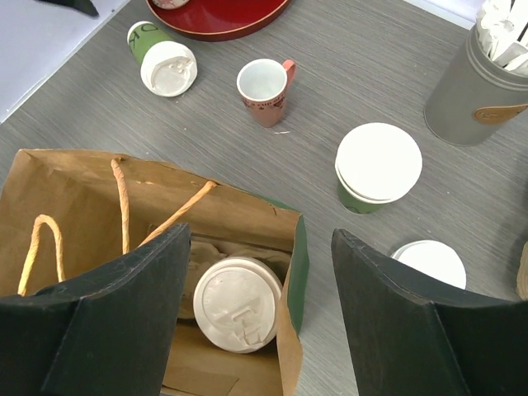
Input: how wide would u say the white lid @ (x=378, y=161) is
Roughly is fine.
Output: 9 centimetres
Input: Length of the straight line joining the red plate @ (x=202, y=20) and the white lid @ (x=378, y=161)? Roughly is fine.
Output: 45 centimetres
